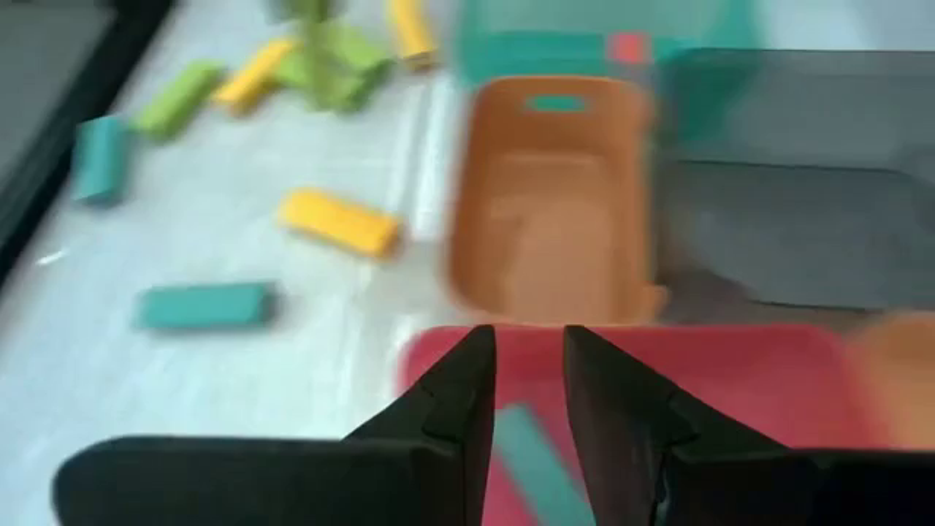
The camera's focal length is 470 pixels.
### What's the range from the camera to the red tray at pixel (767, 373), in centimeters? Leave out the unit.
23.2

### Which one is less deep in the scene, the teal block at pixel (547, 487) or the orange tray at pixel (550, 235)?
teal block

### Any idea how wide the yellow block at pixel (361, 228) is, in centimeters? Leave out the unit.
2.5

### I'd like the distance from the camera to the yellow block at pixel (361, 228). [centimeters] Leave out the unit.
28.9

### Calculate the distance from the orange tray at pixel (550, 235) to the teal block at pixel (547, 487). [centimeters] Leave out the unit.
14.5

